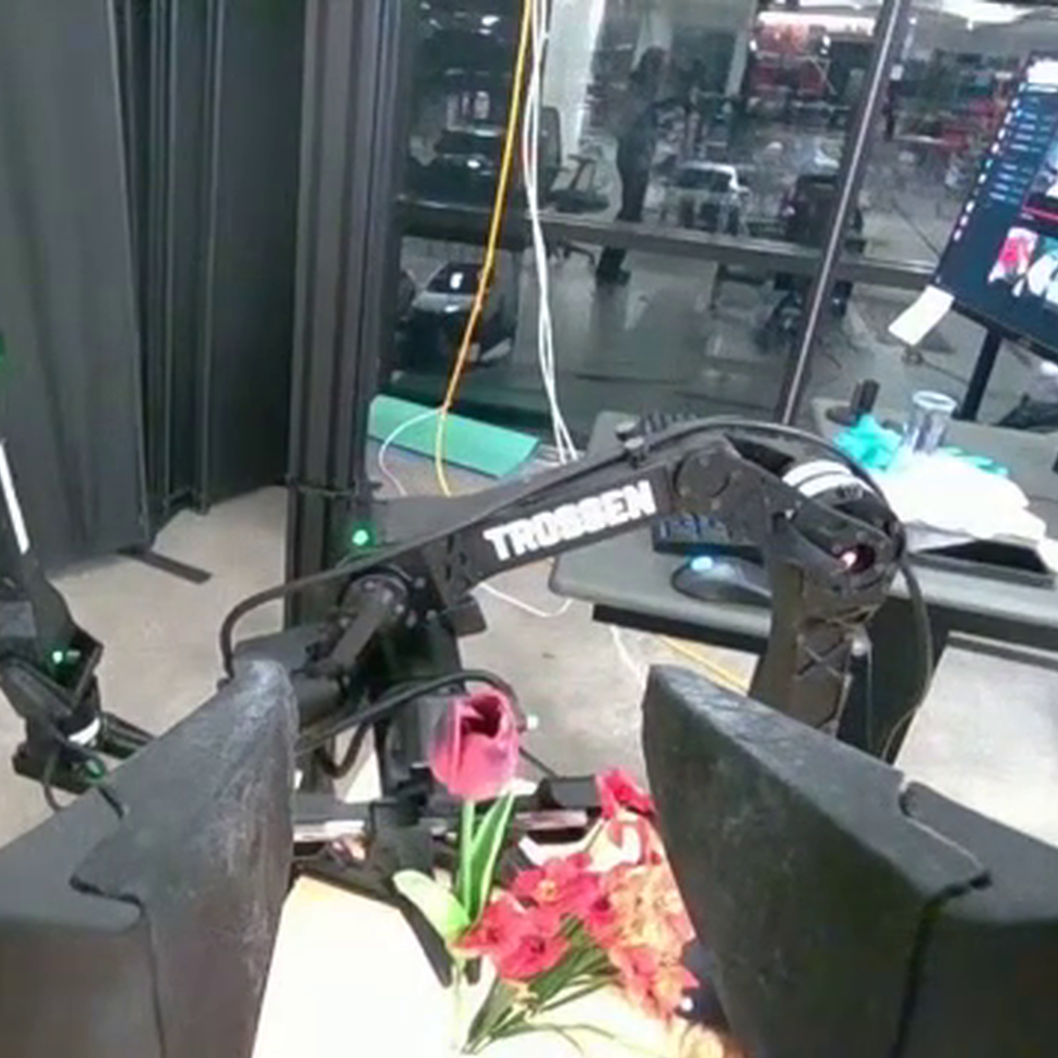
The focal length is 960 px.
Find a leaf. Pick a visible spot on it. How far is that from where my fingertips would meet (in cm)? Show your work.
Where the fingertips would meet: at (489, 697), depth ≈ 10.9 cm
Leaf: at (419, 887), depth ≈ 49.4 cm
Forward = object depth - fingertip depth = 49.4 - 10.9 = 38.5 cm
Right of the fingertips ≈ 0.2 cm
Down from the fingertips ≈ 16.4 cm
Distance = sqrt(forward^2 + right^2 + down^2) = sqrt(38.5^2 + 0.2^2 + 16.4^2) = 41.8 cm
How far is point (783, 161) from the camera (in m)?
3.222
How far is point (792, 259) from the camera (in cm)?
326.9
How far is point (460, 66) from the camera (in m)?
3.143
